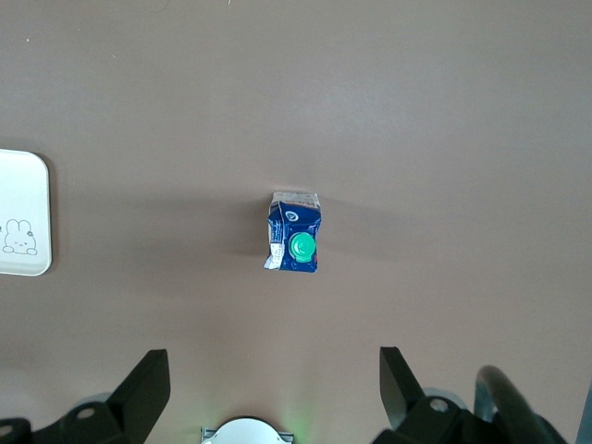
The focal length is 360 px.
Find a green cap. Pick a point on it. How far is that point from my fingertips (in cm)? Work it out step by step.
Where the fingertips would meet: at (274, 353), depth ≈ 16.4 cm
Green cap: at (302, 245), depth ≈ 42.8 cm
Forward = object depth − fingertip depth = 42.8 − 16.4 = 26.4 cm
Right of the fingertips ≈ 1.6 cm
Down from the fingertips ≈ -3.3 cm
Straight-line distance = √(forward² + right² + down²) = √(26.4² + 1.6² + (-3.3)²) = 26.7 cm
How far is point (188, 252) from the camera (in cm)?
63.7
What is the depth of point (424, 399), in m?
0.111
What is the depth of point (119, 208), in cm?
62.0
